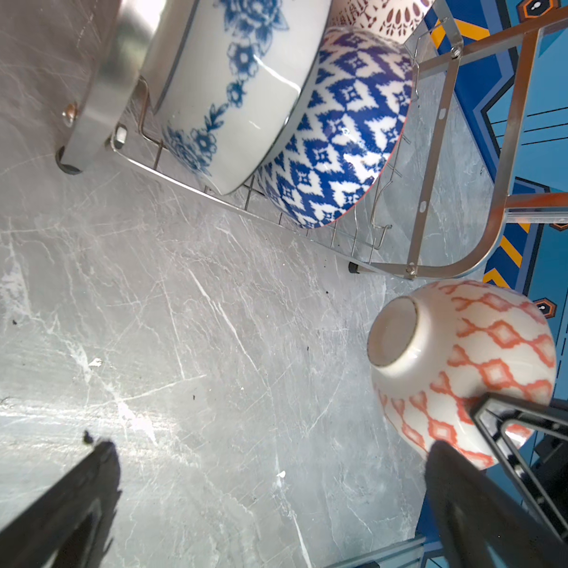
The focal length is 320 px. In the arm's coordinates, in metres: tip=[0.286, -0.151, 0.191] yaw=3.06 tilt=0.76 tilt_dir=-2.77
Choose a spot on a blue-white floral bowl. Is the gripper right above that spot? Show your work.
Blue-white floral bowl: at (319, 176)
Where the gripper would land: (107, 324)
Error right in the image ≈ 0.080 m
Error up in the image ≈ 0.090 m
Image right, in the arm's axes = (cos(yaw), sin(yaw)) = (cos(3.06), sin(3.06)) = (-0.997, 0.082)
Image up, in the arm's axes = (-sin(yaw), cos(yaw)) = (-0.082, -0.997)
Move = error right * image right + error up * image up = 0.080 * (-0.997, 0.082) + 0.090 * (-0.082, -0.997) = (-0.087, -0.083) m
Target = tip + move = (0.286, -0.151) + (-0.087, -0.083) = (0.199, -0.234) m
Length of the move = sqrt((-0.087)^2 + (-0.083)^2) = 0.120 m
Lined up (within 0.02 m)? 0.120 >= 0.02, so no
